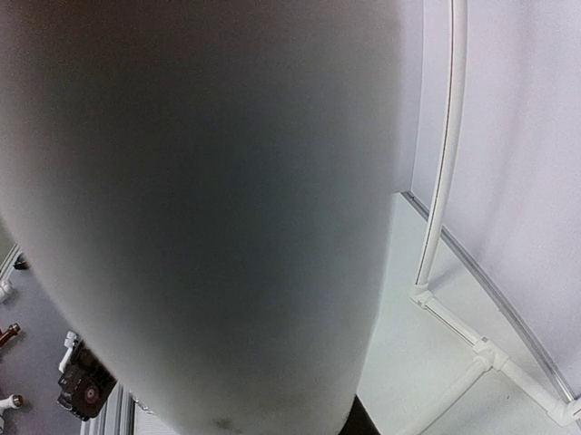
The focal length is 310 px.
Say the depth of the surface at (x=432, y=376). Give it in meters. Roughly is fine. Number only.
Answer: 0.42
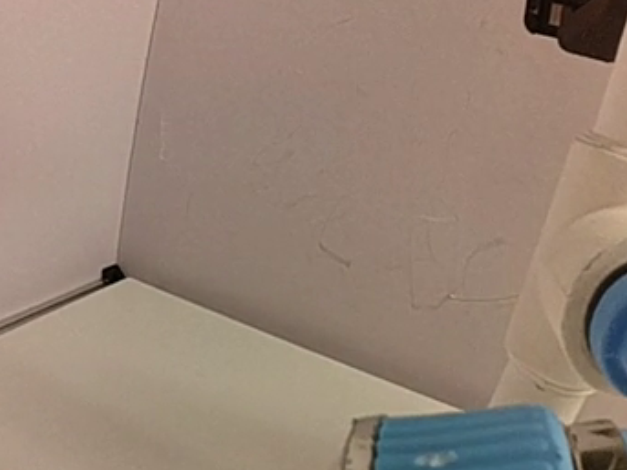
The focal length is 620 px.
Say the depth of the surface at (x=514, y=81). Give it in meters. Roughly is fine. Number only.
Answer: 0.61
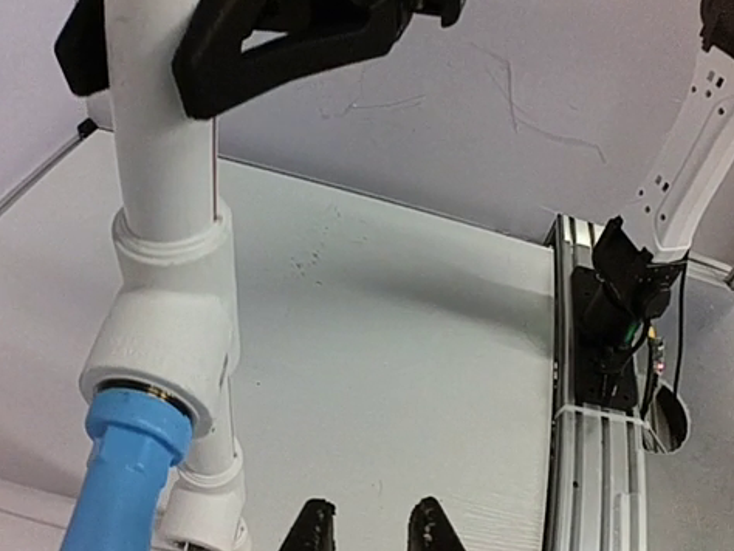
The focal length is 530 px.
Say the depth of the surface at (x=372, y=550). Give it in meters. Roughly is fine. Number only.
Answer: 0.38
